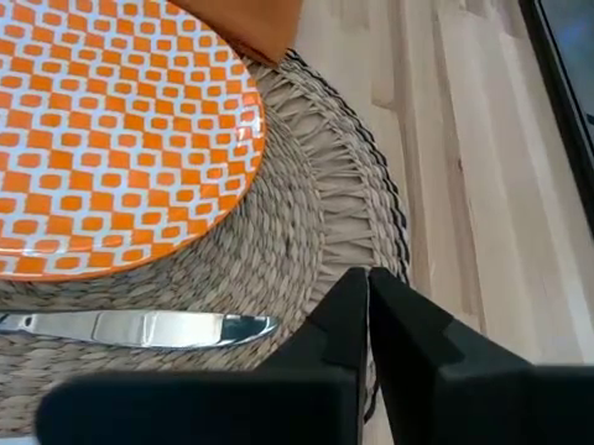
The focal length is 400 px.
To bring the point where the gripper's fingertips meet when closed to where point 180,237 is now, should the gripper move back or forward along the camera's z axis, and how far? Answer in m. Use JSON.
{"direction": "forward", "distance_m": 0.109}

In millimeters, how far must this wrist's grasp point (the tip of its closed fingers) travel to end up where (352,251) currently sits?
163

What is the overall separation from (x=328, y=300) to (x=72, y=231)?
0.576 feet

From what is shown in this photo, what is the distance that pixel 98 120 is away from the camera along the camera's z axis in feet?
0.810

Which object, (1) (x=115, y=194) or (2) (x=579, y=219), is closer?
(1) (x=115, y=194)

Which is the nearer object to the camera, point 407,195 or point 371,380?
point 371,380

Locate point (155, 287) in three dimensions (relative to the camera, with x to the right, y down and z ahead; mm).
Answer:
(-76, 35, 225)

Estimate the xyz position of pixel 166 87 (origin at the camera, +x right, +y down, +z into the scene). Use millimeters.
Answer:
(-85, -88, 270)

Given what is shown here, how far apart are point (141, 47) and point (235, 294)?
17.7 cm

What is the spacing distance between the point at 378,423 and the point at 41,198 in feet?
0.717

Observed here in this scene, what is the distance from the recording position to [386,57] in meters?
0.382

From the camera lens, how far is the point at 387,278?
97 millimetres

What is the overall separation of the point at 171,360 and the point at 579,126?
1.454 ft

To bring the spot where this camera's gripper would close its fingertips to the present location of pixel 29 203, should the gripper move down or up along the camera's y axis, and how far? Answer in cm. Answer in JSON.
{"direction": "up", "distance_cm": 2.8}

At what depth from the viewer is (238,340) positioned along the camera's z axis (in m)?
0.221

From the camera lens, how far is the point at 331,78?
0.345 metres

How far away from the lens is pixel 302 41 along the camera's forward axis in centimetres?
35.5

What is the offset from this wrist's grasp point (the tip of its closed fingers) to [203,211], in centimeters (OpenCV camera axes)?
(-7.0, -2.4, 12.2)

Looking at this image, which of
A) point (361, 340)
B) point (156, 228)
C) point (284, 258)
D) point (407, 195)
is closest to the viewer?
point (361, 340)

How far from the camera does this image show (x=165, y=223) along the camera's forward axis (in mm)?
223

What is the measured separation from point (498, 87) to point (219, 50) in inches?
11.86

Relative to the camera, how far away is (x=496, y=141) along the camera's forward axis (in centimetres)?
37.5

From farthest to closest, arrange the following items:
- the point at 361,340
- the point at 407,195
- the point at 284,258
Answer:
the point at 407,195 > the point at 284,258 > the point at 361,340

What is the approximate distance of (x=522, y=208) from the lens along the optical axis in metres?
0.345

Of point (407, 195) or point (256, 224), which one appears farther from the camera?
point (407, 195)

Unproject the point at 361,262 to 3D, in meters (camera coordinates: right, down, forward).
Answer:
(0.044, 0.027, 0.269)

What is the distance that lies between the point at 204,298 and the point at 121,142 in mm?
104
